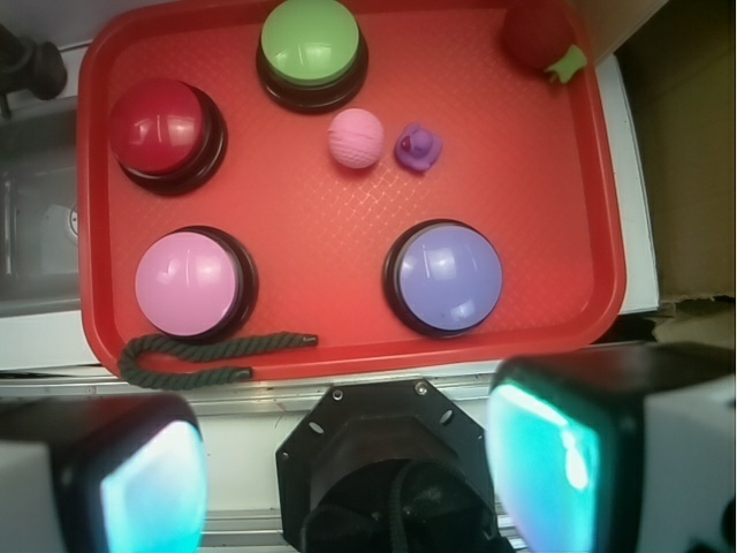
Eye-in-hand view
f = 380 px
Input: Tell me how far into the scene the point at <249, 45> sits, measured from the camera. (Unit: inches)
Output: 11.9 inches
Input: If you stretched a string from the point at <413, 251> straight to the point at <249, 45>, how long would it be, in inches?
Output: 8.6 inches
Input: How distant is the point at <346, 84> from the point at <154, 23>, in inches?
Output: 6.8 inches
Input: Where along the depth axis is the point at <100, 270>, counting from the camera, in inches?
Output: 11.2 inches
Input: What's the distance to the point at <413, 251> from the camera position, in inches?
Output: 10.1 inches
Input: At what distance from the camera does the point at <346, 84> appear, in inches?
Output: 11.1 inches
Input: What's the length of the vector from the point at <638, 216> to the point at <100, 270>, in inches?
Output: 17.3 inches
